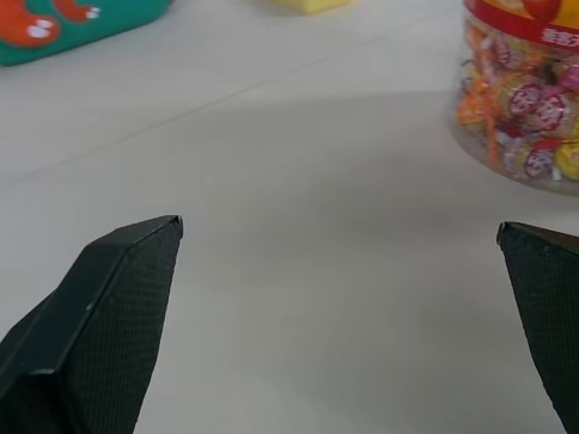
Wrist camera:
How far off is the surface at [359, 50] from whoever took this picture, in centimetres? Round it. 35 cm
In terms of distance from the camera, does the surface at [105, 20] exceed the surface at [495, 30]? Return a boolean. true
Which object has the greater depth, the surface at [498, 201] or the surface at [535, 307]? the surface at [498, 201]
